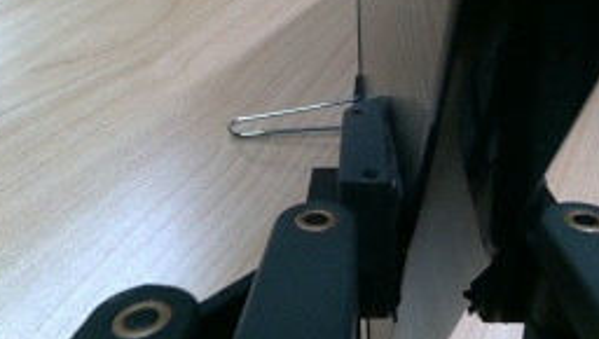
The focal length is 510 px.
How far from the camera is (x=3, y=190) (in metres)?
0.241

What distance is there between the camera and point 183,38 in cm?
30.8

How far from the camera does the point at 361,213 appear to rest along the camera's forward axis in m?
0.082

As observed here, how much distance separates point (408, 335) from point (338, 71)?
0.794 ft

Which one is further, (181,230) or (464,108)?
(181,230)

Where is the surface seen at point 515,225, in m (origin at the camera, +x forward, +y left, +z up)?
(0.070, -0.031, -0.008)

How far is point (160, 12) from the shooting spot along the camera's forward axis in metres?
0.315

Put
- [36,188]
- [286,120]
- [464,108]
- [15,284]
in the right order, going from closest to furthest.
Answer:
1. [464,108]
2. [15,284]
3. [36,188]
4. [286,120]

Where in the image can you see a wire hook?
(279,120)

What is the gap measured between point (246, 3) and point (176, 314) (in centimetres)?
30.0

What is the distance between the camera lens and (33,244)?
232mm

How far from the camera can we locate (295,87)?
1.012 ft

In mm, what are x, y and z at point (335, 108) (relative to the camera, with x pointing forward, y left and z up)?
(307, -23, 37)

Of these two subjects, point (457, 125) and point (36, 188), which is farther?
point (36, 188)

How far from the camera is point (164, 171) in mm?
262

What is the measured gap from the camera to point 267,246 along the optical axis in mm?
72

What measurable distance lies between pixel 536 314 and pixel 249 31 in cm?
27.8

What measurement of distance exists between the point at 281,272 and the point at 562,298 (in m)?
0.037
